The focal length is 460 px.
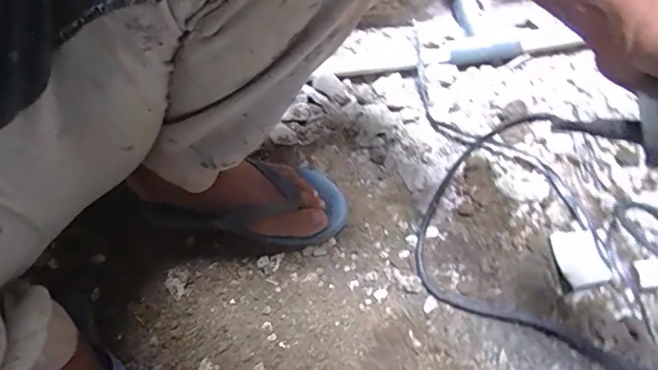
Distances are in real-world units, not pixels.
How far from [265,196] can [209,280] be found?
0.351 ft

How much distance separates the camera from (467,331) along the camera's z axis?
460 mm

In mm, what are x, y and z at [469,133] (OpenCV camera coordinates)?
(177, -66, 585)

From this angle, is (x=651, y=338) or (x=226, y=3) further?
(x=651, y=338)

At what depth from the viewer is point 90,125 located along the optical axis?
31.2 centimetres

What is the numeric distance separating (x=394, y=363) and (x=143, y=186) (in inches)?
13.63

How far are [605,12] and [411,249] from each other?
1.047 ft

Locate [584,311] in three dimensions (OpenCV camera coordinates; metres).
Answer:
(0.258, 0.129, 0.470)

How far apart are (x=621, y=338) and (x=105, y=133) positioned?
494mm

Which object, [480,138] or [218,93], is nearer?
[218,93]

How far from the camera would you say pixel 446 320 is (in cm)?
46.6

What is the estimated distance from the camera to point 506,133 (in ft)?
1.867

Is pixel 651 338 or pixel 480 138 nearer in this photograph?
pixel 651 338

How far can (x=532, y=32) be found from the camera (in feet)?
2.254

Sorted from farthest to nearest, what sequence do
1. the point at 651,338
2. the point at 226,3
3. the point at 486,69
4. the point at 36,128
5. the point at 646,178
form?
the point at 486,69 > the point at 646,178 > the point at 651,338 > the point at 36,128 > the point at 226,3

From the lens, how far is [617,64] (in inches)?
9.74

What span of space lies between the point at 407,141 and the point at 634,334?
314mm

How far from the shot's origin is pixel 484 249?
1.662 feet

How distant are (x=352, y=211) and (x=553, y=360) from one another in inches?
10.05

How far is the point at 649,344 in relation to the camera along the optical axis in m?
0.446

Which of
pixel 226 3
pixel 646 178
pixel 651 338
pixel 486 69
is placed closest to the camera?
pixel 226 3

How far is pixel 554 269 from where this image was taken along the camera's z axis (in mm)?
491

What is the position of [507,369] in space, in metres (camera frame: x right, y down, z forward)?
(0.172, 0.178, 0.446)
